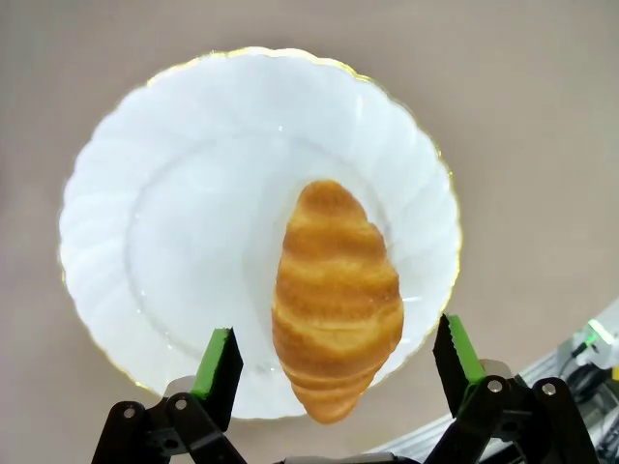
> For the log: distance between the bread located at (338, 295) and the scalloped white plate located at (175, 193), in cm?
Just about 9.2 centimeters.
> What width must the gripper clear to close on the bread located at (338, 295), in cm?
Something like 6.5 centimeters.
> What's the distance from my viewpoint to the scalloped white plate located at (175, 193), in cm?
Looks like 16.4 centimeters.
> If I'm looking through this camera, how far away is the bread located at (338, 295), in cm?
About 15.5 centimeters from the camera.
